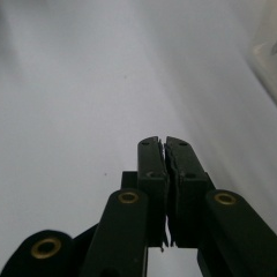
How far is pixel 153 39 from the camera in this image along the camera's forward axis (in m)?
0.19

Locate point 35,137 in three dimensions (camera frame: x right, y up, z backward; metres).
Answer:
(-0.074, 0.000, -0.179)

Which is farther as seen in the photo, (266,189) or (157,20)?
(157,20)

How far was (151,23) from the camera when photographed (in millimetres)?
199

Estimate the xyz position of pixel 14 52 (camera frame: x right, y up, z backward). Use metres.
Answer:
(-0.101, 0.070, -0.203)

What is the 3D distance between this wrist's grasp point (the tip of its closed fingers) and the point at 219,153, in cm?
6.9

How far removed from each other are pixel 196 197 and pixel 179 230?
1.1 cm

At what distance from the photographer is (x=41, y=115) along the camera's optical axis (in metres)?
0.18

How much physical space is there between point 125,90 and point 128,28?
5.5 centimetres

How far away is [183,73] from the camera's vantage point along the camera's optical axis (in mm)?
184

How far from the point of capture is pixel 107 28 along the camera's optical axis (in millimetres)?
201

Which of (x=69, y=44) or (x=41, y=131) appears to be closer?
(x=41, y=131)

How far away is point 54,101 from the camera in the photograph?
186mm

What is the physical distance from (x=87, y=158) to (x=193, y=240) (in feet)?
0.36

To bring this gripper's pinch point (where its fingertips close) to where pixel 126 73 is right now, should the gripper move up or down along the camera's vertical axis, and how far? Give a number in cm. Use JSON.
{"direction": "up", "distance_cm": 5.5}

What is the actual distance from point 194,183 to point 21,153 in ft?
0.47

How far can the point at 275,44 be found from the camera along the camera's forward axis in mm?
184

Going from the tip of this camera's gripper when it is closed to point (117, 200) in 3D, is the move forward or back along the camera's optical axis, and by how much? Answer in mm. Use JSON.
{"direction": "back", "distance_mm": 43}

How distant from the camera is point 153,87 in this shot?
182 millimetres

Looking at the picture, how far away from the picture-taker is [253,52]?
0.18 meters

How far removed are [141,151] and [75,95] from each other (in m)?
0.11

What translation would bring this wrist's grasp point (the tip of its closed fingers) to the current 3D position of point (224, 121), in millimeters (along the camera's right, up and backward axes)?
(50, 18, -58)

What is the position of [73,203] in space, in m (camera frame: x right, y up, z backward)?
(-0.042, -0.042, -0.163)

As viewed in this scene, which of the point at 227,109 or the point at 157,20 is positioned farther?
the point at 157,20

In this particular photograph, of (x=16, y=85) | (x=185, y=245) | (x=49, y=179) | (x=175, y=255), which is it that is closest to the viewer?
(x=185, y=245)

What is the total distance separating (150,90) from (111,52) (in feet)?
0.15

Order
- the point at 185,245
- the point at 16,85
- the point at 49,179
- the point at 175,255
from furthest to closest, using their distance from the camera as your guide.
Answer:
1. the point at 16,85
2. the point at 49,179
3. the point at 175,255
4. the point at 185,245
